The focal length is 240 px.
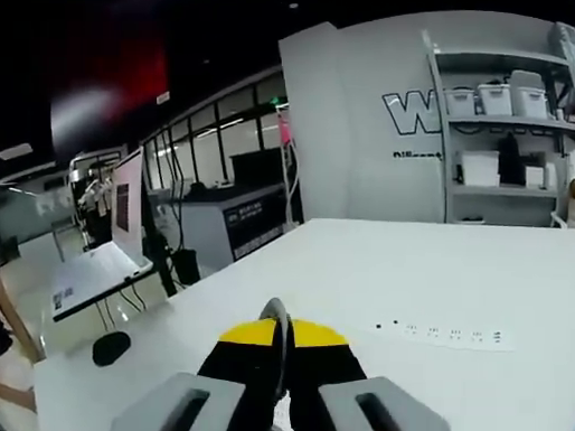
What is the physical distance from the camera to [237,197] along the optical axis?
2215 millimetres

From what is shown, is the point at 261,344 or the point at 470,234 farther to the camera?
the point at 470,234

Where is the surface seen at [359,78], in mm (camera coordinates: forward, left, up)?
(2060, -758, 1395)

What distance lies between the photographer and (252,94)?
360.2 cm

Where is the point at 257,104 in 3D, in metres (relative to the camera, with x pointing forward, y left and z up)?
(3.600, 0.478, 1.840)

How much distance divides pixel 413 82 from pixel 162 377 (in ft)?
8.602

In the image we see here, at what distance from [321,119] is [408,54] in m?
1.222

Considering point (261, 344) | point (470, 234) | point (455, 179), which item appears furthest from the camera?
point (455, 179)

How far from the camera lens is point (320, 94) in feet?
7.525

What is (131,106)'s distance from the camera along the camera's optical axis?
1.042 feet

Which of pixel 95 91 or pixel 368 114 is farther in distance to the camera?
pixel 368 114

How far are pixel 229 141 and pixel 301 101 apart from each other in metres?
2.092

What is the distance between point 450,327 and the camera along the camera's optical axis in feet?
0.975

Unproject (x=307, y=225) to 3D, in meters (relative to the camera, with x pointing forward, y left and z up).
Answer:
(1.011, -0.084, -0.043)

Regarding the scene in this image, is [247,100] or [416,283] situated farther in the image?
[247,100]

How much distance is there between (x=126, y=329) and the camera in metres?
0.391

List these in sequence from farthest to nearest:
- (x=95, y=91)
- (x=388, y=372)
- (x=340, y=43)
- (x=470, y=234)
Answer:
(x=340, y=43) → (x=470, y=234) → (x=95, y=91) → (x=388, y=372)

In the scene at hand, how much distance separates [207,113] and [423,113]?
394.5cm

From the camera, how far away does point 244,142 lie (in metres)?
3.949

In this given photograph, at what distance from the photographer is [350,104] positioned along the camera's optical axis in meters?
2.188

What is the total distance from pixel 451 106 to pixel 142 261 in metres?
2.117

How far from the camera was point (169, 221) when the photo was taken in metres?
2.673

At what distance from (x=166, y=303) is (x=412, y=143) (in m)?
2.325
